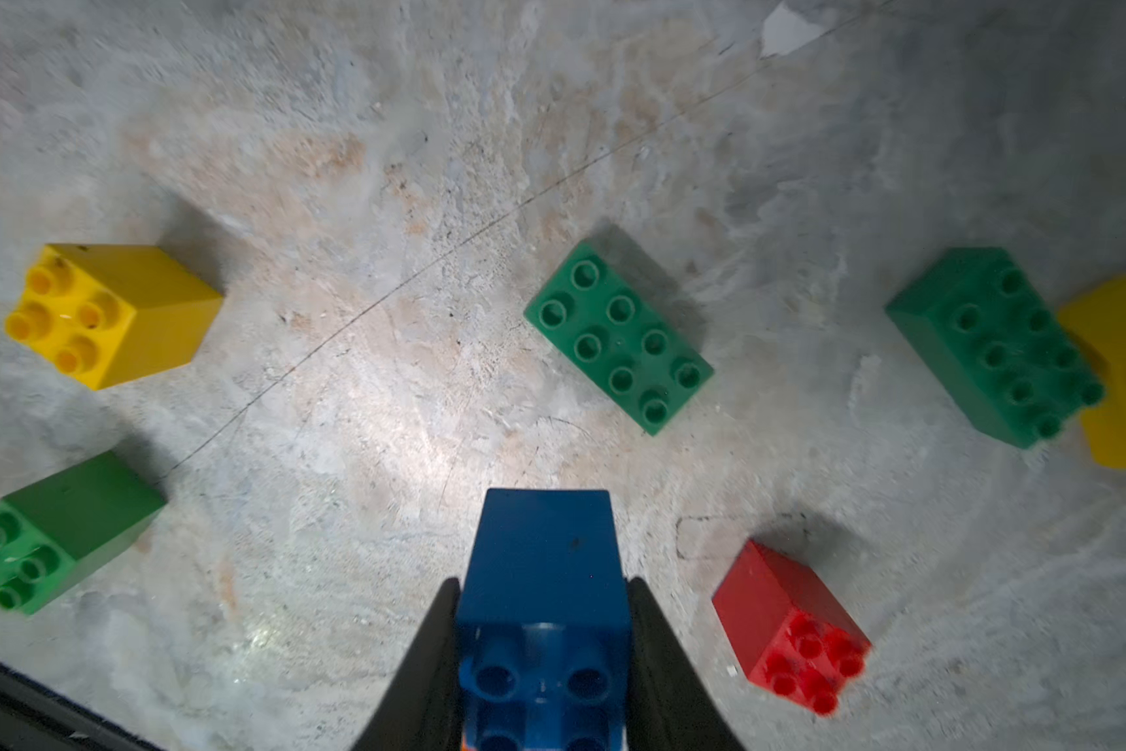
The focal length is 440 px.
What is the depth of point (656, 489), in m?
0.186
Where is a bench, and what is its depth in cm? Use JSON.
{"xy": [374, 169], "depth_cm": 16.3}
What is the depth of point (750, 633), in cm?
16.7
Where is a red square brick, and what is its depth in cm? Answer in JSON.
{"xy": [788, 619], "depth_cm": 15.5}
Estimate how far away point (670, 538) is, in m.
0.190
